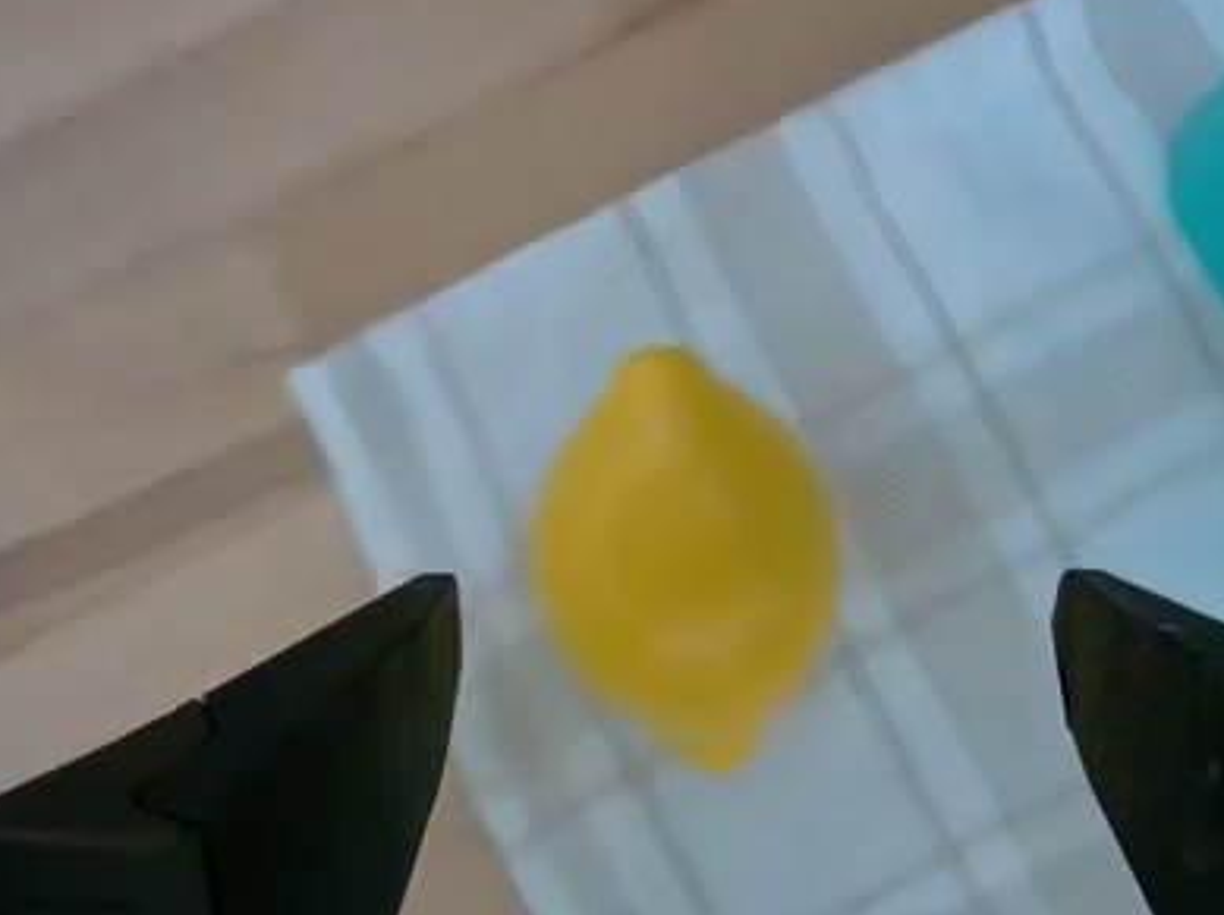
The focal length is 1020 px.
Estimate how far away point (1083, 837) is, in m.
0.087
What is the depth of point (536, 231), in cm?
16.8
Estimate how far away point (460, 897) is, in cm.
15.9
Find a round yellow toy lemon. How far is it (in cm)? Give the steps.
Location: (681, 529)
Edge pixels: (558, 459), (819, 657)
Span in the image = √((819 − 558)² + (657 − 459)²) = 328 px
Physical span ≈ 4.4 cm
Depth = focal length × physical span / span in the image = 1020 × 4.4 / 328 = 13.7 cm
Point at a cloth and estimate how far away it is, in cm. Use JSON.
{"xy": [920, 268], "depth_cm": 17.1}
